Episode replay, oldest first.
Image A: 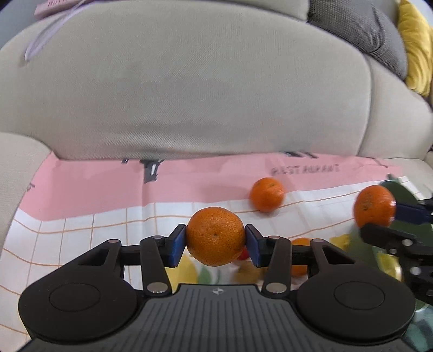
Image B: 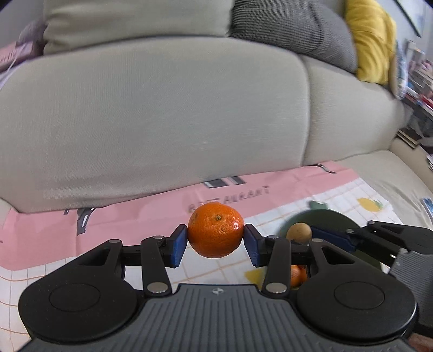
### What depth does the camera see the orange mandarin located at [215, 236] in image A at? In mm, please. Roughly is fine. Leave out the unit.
122

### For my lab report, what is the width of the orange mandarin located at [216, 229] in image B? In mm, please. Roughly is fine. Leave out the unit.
40

